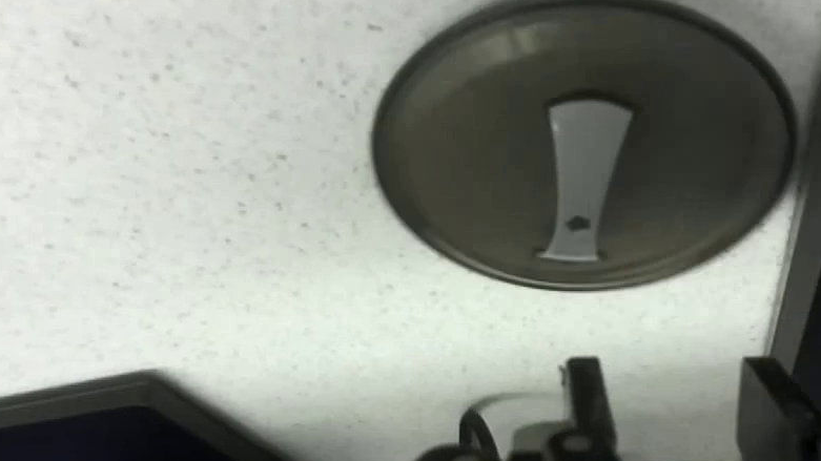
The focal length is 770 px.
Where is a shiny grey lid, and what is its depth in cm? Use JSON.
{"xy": [587, 120], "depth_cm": 18.9}
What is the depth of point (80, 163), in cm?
21.6
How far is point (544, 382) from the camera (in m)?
0.33
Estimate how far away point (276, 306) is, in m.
0.28
